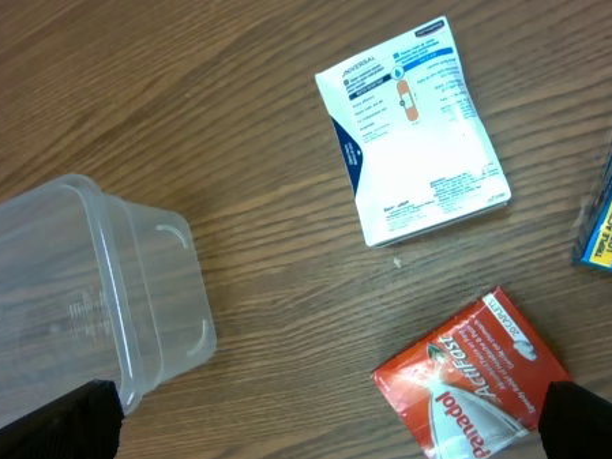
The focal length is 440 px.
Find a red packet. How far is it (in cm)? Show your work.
Location: (462, 386)
Edge pixels: (410, 431), (540, 340)
Apparent size = sqrt((540 - 410)**2 + (431 - 340)**2) = 159 px
Physical size ~ 8.4 cm
Distance from the camera = focal length * physical size / apparent size = 440 * 8.4 / 159 = 23.2 cm
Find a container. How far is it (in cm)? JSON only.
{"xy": [51, 298], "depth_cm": 36.8}
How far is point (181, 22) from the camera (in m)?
0.339
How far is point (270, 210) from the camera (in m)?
0.309
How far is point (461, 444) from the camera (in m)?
0.233
